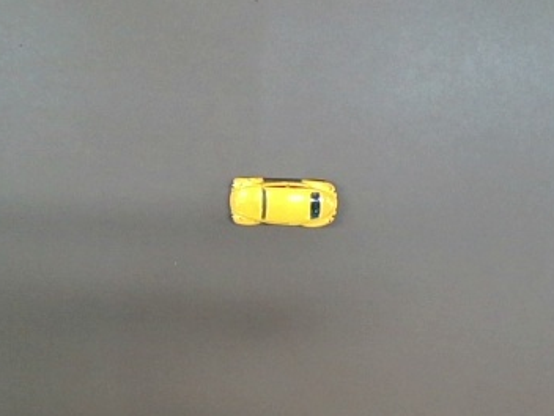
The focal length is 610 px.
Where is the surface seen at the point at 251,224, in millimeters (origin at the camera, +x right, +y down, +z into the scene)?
(-25, 17, 628)

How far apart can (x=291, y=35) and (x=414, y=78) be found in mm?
126

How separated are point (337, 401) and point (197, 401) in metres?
0.154

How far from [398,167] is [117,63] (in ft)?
0.980

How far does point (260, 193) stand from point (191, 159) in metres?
0.085

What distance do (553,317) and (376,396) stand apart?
202 mm

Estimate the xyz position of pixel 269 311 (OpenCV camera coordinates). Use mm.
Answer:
(-7, 109, 642)

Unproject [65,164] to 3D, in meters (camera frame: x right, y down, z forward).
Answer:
(-0.217, -0.044, 0.650)

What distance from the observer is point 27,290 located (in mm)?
676

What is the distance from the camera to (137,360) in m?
0.670

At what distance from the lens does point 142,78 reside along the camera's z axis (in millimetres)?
627

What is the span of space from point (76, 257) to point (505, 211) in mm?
449

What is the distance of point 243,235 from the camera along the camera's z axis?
63.5 centimetres

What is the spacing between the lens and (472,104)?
58.5 centimetres

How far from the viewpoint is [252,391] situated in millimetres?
656

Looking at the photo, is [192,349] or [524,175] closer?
[524,175]

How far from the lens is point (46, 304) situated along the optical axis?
67.5 cm

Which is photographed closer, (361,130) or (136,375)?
(361,130)

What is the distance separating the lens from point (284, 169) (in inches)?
24.40

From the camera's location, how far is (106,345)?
67.3cm
